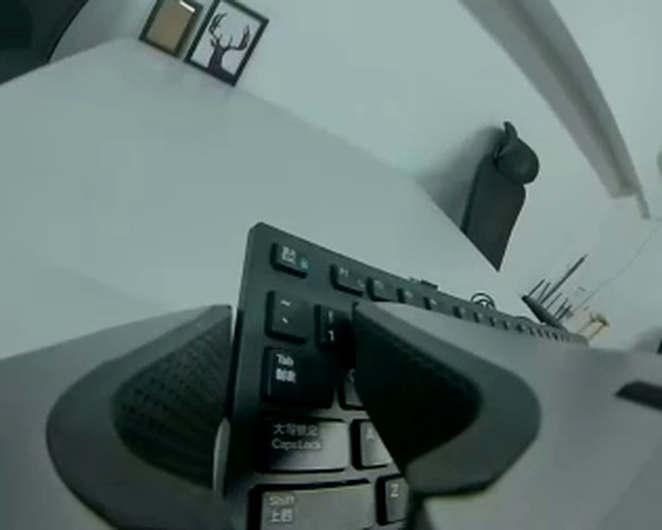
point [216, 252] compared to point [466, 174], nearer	point [216, 252]
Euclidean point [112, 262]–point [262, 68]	70.4cm
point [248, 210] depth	33.3cm
